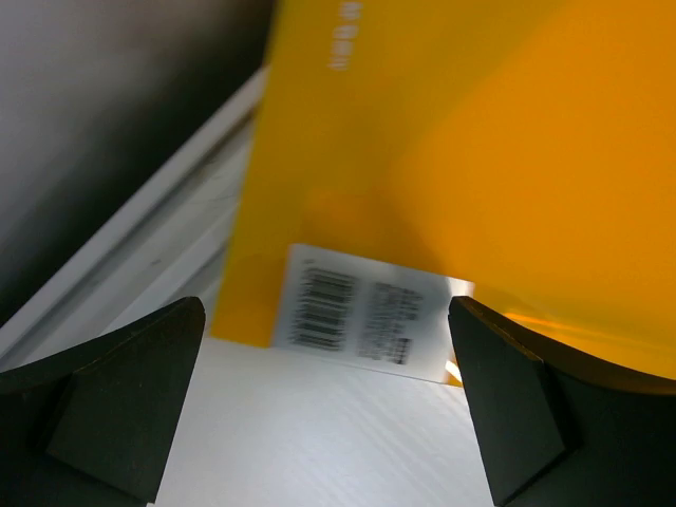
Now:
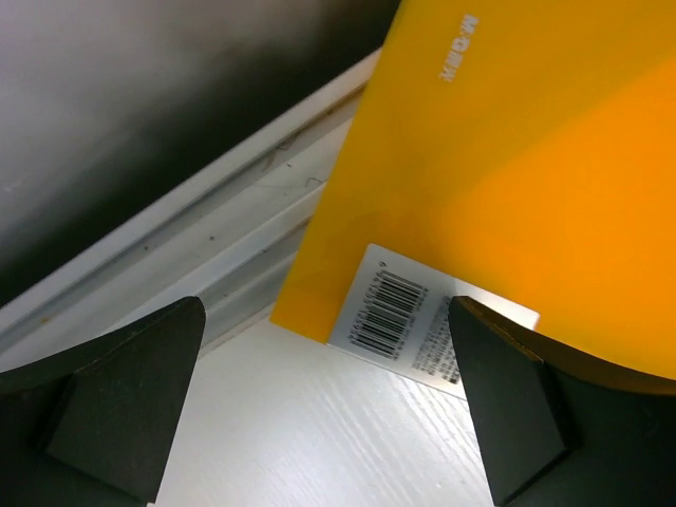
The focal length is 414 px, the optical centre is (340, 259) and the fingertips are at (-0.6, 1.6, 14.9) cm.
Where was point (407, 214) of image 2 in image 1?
[324, 209]
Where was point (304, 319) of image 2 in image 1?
[243, 329]
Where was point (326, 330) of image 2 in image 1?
[265, 334]
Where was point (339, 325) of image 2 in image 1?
[277, 328]
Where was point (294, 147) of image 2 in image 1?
[219, 159]
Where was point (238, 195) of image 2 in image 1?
[172, 216]
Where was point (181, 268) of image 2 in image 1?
[126, 298]
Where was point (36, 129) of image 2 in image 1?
out of view
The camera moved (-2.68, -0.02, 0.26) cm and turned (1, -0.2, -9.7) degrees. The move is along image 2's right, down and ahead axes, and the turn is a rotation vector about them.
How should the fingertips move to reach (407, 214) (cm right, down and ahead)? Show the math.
In image 1: (324, 209)
Lens distortion: small
With the camera's turn undone = (324, 209) rotated by (-1, 0.2, 9.7) degrees = (333, 214)
Shift in x = 333 − 407 = -74 px
Pixels from centre = 333 − 340 = -7 px
Depth = (focal length × move right − pixels from centre × move ahead) ÷ shift = (414 × (-2.68) − (-7) × 0.26) ÷ (-74) = (-1109.52 − (-1.82)) ÷ (-74) = -1107.7 ÷ (-74) = 15.0 cm
Right of the camera = (x − centre x) × depth ÷ focal length = (407 − 340) × 15.0 ÷ 414 = 2.4 cm
Down from the camera = (y − centre y) × depth ÷ focal length = (214 − 259) × 15.0 ÷ 414 = -1.6 cm
Offset = (right, down, depth) − fingertips = (2.4, -1.6, 15.0) − (-0.6, 1.6, 14.9) = (3.0, -3.2, 0.1) cm
Would closing now pinch that exact spot? no
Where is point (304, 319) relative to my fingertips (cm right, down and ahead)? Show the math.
In image 1: (243, 329)
Lens distortion: small
With the camera's turn undone = (243, 329) rotated by (-1, 0.2, 9.7) degrees = (233, 319)
Shift in x = 233 − 304 = -71 px
Pixels from centre = 233 − 340 = -107 px
Depth = (focal length × move right − pixels from centre × move ahead) ÷ shift = (414 × (-2.68) − (-107) × 0.26) ÷ (-71) = (-1109.52 − (-27.82)) ÷ (-71) = -1081.7 ÷ (-71) = 15.2 cm
Right of the camera = (x − centre x) × depth ÷ focal length = (304 − 340) × 15.2 ÷ 414 = -1.3 cm
Down from the camera = (y − centre y) × depth ÷ focal length = (319 − 259) × 15.2 ÷ 414 = 2.2 cm
Offset = (right, down, depth) − fingertips = (-1.3, 2.2, 15.2) − (-0.6, 1.6, 14.9) = (-0.7, 0.6, 0.3) cm
Would closing now pinch that exact spot? yes
